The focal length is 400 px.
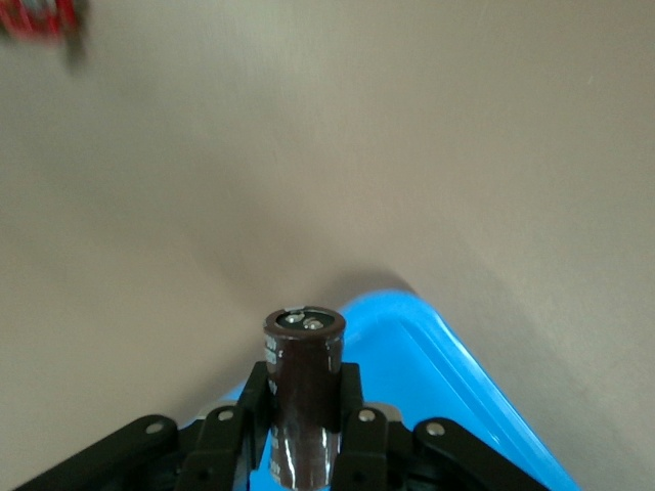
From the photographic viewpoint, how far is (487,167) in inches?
9.55

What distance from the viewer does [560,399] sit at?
0.253m

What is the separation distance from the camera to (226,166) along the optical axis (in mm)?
260

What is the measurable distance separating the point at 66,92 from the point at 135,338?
0.572ft

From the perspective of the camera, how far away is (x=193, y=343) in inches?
10.84

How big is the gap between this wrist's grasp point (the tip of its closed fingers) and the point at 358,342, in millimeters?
100

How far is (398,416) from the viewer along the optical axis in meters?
0.124

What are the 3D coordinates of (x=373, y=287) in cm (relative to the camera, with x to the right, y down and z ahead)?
(2.7, 2.5, 25.8)

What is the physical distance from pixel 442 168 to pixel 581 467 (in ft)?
0.704

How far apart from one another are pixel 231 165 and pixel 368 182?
0.090 meters

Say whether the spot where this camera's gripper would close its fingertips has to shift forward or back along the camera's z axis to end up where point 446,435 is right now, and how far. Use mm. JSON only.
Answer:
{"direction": "back", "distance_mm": 57}

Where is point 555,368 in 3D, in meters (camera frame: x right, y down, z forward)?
(0.143, 0.076, 0.251)

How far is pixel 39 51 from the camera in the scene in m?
0.265

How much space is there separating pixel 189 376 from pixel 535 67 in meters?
0.300

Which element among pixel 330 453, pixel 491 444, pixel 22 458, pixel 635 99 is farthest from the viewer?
pixel 22 458

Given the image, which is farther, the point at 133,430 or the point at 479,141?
the point at 479,141

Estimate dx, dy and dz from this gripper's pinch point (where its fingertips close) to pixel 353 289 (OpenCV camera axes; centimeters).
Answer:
(2.5, -3.6, 9.5)

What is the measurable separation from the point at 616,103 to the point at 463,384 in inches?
7.47

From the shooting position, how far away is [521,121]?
0.779 ft

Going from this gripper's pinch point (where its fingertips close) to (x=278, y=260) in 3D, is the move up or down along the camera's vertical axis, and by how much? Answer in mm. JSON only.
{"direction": "up", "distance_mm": 55}

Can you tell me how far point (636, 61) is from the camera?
227 mm

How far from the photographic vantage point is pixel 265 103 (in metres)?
0.253

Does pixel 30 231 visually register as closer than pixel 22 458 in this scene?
Yes

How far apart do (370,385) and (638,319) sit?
17.1 centimetres

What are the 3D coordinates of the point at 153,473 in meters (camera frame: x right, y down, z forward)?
(-0.047, 0.060, 0.105)

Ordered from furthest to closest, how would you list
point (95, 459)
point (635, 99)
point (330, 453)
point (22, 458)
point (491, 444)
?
point (22, 458) → point (491, 444) → point (635, 99) → point (330, 453) → point (95, 459)

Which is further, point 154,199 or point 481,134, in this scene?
point 154,199
